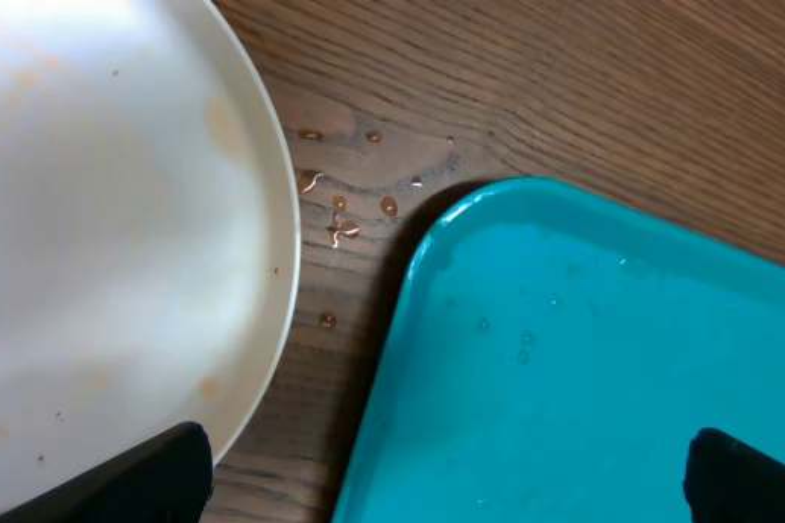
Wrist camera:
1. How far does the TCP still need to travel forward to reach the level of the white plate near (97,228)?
~62 mm
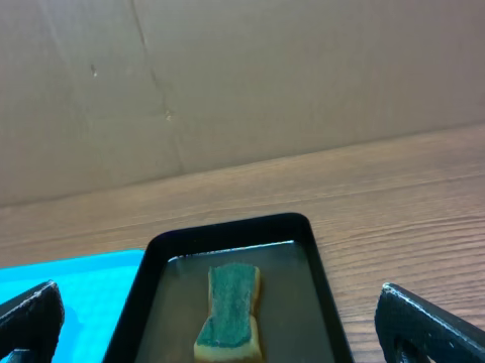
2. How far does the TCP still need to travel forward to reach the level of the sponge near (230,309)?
~143 mm
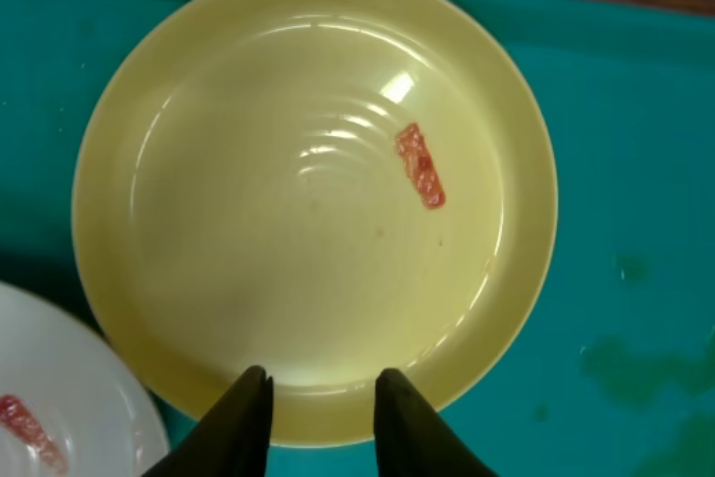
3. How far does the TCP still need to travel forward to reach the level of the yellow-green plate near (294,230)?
~103 mm
